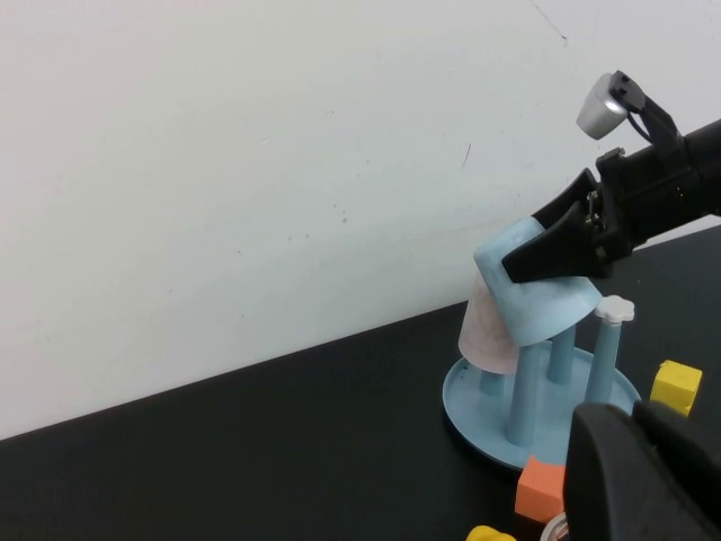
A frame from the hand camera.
Q: Which is nearer to the camera, would you say: the spot at 551,370 or the spot at 67,520?
A: The spot at 67,520.
Q: Quick one: depth of the spot at 693,504?
A: ~8.3 centimeters.
Q: Say the depth of the pale pinkish-white cup at pixel 488,334.
A: ~61.2 centimeters.
Q: From this vantage point, how far off is the spot at 334,271?
A: ~73.5 centimeters.
Q: Camera distance of the spot at 237,408?
A: ~65.8 centimeters.
Q: Depth estimate for the spot at 353,151, please.
A: ~68.2 centimeters.
Q: What distance is the spot at 177,244 from the camera at?
A: ~63.2 centimeters.
